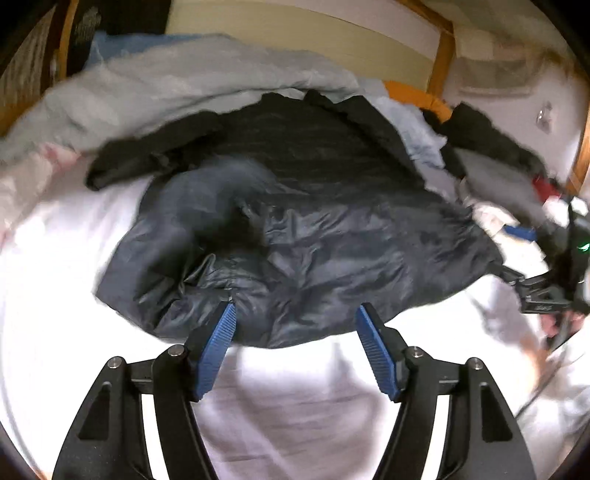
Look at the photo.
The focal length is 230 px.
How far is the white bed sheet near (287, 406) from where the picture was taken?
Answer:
Maybe 4.9 in.
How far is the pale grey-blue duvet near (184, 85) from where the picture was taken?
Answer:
Maybe 16.2 in.
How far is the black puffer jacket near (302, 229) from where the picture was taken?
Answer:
Maybe 8.5 in.
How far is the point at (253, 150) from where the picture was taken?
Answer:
Maybe 16.3 in.
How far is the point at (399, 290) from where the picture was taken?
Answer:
Maybe 7.3 in.
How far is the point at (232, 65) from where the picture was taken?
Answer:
Maybe 18.5 in.
